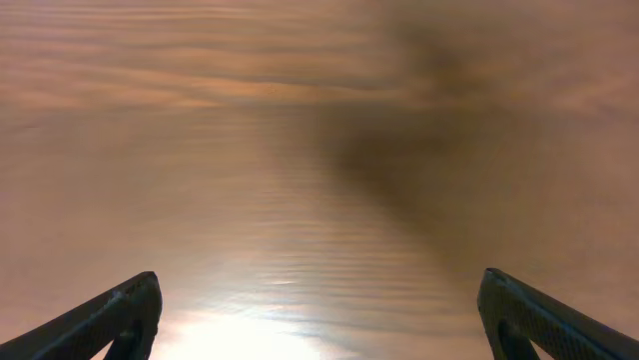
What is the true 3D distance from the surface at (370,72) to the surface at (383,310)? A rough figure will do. 0.17 m.
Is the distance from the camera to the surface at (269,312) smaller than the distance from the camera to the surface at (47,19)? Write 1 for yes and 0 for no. 1
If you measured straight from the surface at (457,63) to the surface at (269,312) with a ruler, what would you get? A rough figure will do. 0.23 m.
